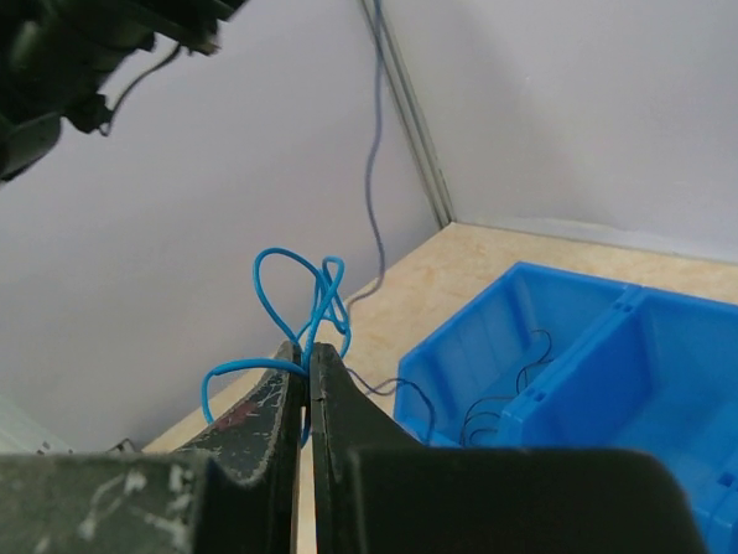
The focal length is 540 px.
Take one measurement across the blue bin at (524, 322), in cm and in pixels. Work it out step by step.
True span ≈ 21.9 cm
Edges: (433, 407), (589, 276)
Apparent span = √((589 - 433)² + (407 - 276)²) = 204 px
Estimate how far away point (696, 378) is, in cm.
50.8
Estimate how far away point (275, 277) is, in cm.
94.7
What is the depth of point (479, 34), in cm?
81.4
